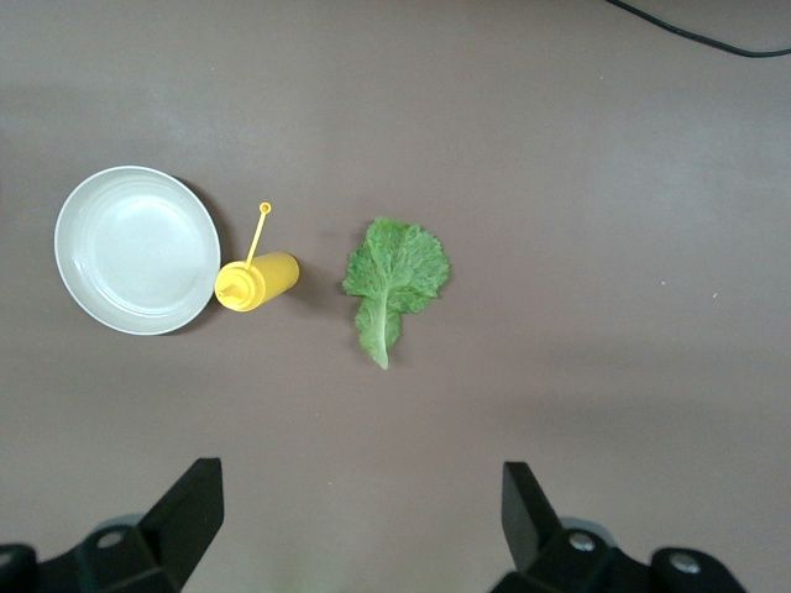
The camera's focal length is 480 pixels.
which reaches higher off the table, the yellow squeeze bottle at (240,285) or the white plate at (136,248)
yellow squeeze bottle
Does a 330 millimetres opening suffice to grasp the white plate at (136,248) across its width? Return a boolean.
true
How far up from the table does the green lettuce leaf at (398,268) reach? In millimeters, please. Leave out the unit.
28
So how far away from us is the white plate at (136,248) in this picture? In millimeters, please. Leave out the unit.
579
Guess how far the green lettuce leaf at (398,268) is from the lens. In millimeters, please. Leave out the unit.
559
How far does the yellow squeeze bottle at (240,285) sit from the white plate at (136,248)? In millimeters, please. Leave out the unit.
234
